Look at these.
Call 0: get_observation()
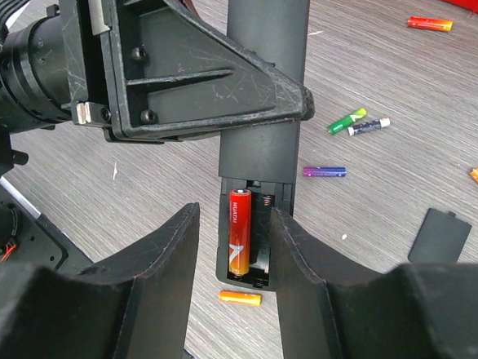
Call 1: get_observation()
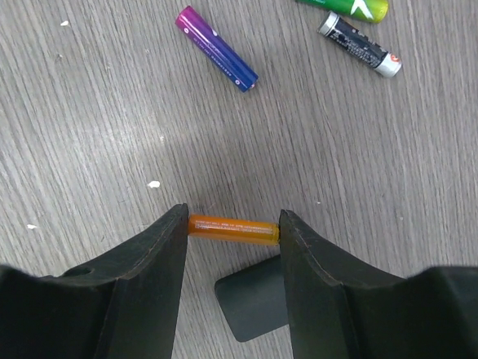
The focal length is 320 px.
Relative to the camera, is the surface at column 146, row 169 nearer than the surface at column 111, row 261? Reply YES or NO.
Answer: NO
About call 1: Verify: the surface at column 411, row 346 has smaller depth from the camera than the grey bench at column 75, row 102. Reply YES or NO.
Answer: YES
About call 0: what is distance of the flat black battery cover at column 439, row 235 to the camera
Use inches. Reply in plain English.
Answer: By my estimate, the flat black battery cover at column 439, row 235 is 11.6 inches from the camera.
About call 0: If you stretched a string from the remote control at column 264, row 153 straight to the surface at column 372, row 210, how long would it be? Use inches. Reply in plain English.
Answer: The remote control at column 264, row 153 and the surface at column 372, row 210 are 8.3 inches apart.
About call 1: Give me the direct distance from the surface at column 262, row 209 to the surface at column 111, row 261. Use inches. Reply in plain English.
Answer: The vector from the surface at column 262, row 209 to the surface at column 111, row 261 has a length of 3.6 inches.
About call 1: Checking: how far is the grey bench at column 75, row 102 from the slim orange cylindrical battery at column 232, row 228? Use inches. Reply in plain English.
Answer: The 3D distance between the grey bench at column 75, row 102 and the slim orange cylindrical battery at column 232, row 228 comes to 3.6 inches.
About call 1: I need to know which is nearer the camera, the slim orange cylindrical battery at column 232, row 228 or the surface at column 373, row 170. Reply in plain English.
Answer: For the slim orange cylindrical battery at column 232, row 228 versus the surface at column 373, row 170, closer to the camera is the slim orange cylindrical battery at column 232, row 228.
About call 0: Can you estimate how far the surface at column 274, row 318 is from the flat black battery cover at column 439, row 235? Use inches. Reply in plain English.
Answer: The estimated distance from the surface at column 274, row 318 to the flat black battery cover at column 439, row 235 is 6.9 inches.
